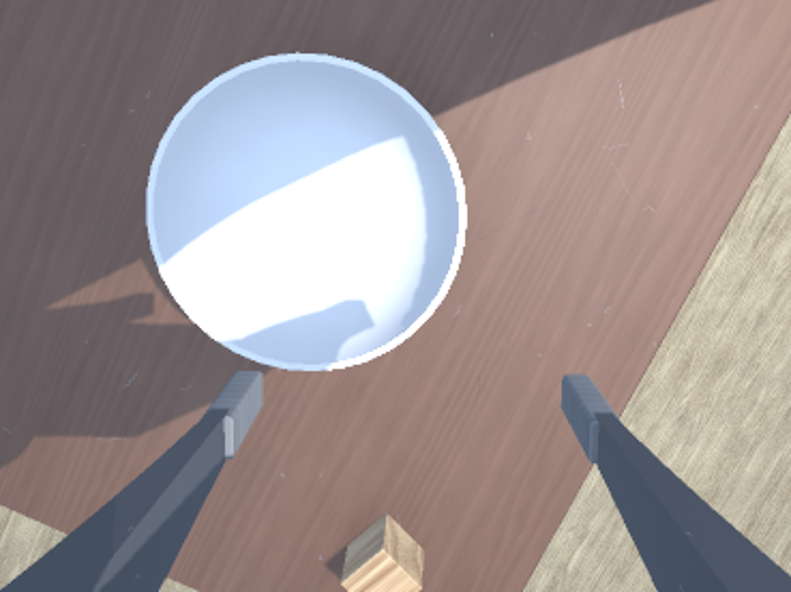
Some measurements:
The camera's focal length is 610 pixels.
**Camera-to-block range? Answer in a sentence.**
In this image, the depth of the block is roughly 31.1 centimetres.

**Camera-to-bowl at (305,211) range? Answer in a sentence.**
In this image, the depth of the bowl is roughly 31.1 centimetres.

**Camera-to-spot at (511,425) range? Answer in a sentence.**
In this image, the depth of the spot at (511,425) is roughly 33.0 centimetres.

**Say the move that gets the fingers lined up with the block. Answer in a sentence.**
Getting the TCP in line with the block takes 1.6 centimetres to the left and 15.9 centimetres down.

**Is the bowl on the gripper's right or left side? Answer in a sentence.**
The bowl lies to the gripper's left.

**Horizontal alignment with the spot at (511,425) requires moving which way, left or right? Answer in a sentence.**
Aligning the TCP with the spot at (511,425) requires a shift to the right.

